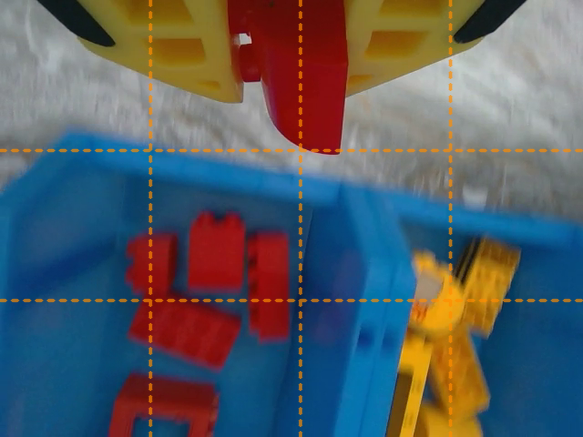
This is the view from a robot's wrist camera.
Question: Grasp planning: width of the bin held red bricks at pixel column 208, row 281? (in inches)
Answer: 1.2

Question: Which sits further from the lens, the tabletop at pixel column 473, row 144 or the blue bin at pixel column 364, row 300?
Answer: tabletop

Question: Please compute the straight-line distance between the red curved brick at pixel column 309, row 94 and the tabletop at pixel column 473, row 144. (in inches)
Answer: 9.4

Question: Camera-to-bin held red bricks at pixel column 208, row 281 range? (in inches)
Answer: 8.3

